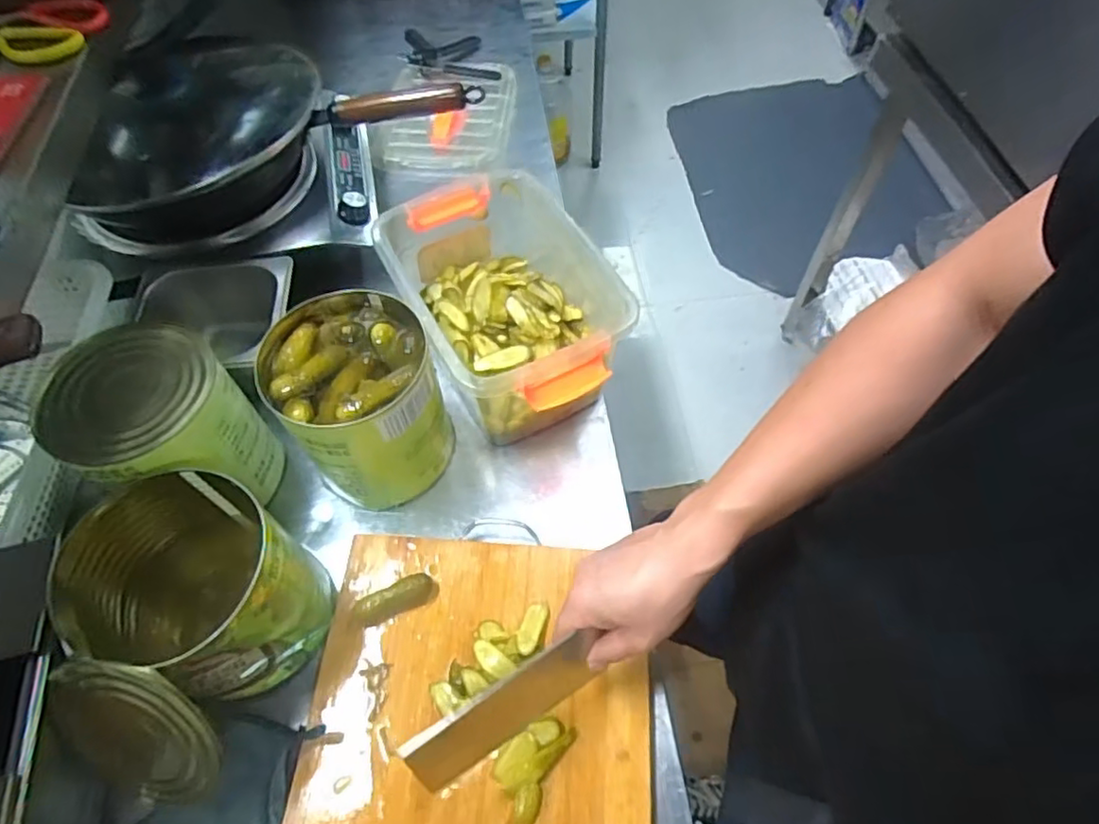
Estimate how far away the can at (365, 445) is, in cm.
64.6
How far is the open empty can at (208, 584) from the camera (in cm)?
54.4
